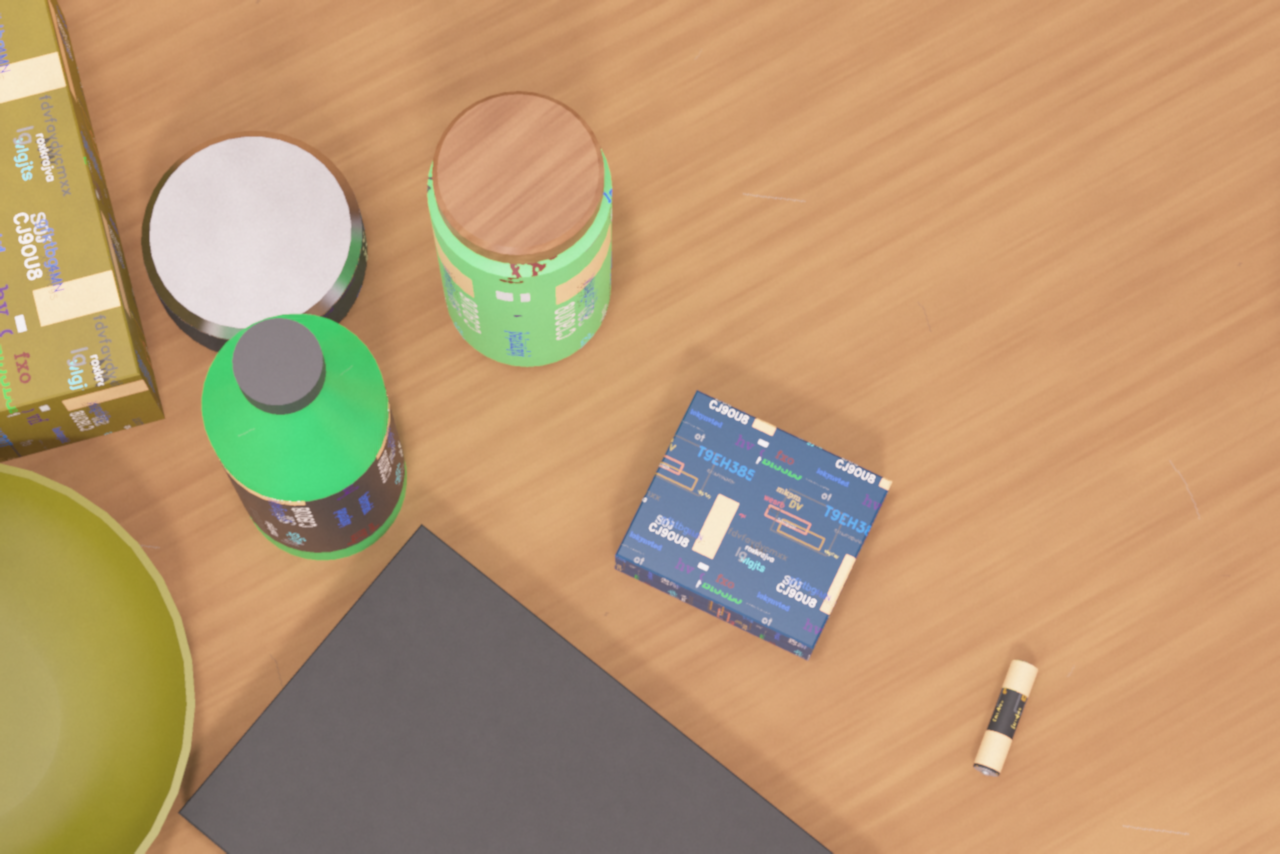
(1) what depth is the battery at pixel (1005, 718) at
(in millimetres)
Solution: 1115 mm
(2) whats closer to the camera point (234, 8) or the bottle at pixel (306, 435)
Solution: The bottle at pixel (306, 435)
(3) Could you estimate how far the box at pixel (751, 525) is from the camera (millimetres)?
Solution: 1115 mm
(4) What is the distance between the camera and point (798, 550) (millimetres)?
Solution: 1112 mm
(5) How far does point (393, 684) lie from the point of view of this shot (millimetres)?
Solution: 1102 mm
